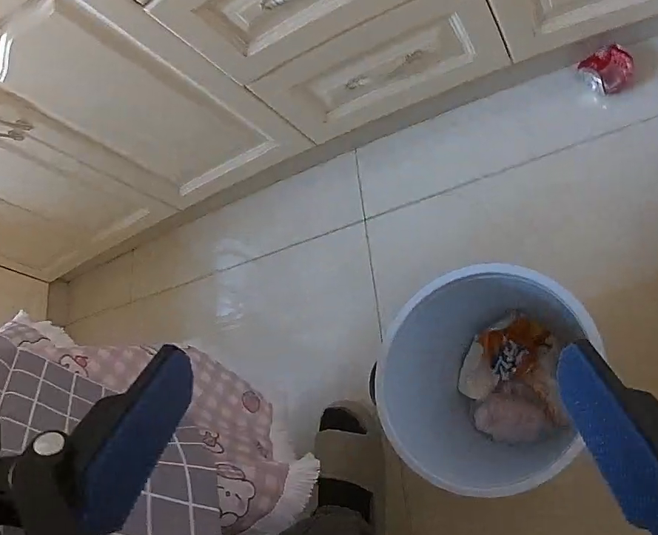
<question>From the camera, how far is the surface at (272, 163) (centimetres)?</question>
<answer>92.4</answer>
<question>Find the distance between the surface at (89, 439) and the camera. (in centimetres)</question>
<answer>7.8</answer>
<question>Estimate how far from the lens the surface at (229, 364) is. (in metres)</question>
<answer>0.984</answer>
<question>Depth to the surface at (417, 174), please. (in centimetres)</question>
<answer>83.9</answer>
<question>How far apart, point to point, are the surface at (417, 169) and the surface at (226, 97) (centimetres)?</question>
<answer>37.6</answer>
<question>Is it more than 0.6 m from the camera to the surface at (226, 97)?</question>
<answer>Yes.</answer>
